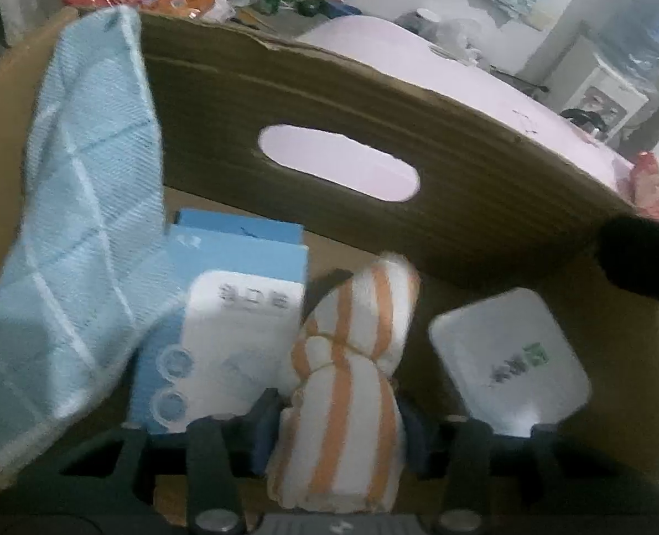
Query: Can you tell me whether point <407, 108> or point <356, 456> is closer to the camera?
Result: point <356, 456>
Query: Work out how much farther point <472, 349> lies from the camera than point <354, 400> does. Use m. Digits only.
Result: 0.048
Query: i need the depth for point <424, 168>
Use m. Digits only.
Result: 0.185
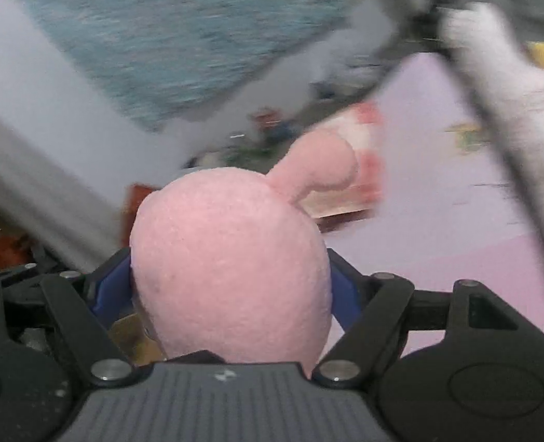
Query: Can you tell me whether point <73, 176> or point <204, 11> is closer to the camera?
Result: point <204, 11>
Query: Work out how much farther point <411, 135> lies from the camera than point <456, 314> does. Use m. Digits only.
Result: 0.436
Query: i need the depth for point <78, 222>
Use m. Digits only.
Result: 1.761
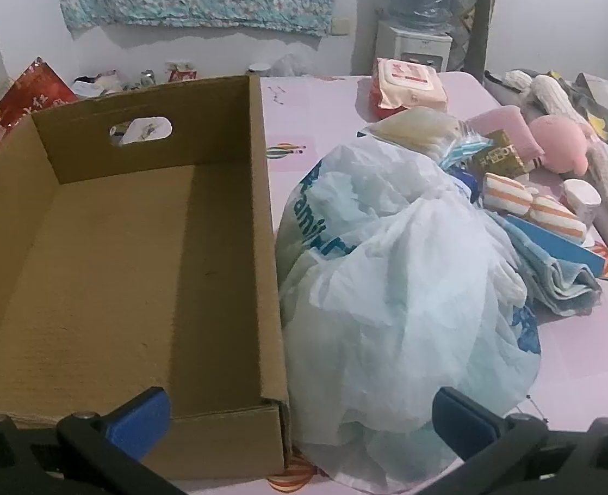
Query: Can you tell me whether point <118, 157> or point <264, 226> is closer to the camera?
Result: point <264, 226>
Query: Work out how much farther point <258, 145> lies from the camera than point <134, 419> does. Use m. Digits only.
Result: 0.199
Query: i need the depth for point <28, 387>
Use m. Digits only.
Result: 0.274
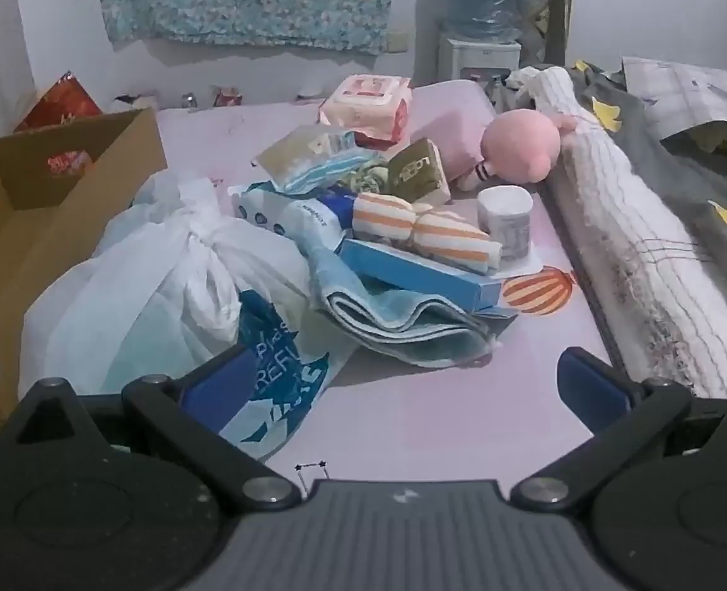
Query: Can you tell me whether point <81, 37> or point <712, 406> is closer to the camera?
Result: point <712, 406>
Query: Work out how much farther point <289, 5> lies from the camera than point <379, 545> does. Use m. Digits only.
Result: 1.443
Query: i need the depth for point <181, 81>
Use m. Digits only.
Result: 1.616
